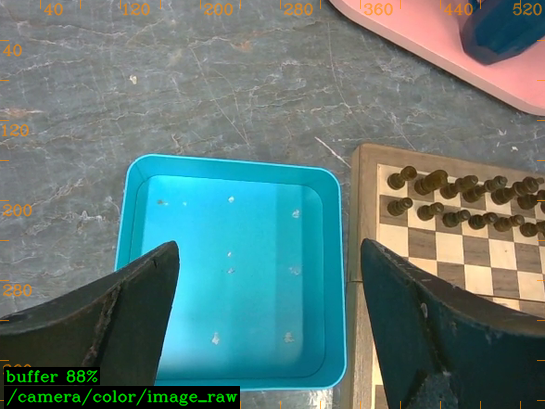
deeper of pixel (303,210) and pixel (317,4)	Pixel (317,4)
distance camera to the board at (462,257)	0.363 m
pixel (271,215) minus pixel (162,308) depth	0.235 m
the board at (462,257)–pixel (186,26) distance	0.385 m
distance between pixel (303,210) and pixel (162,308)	0.254 m
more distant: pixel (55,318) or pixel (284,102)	Pixel (284,102)
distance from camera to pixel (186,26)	0.403 m
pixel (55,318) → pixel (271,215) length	0.292 m
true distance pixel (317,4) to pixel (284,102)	0.148 m
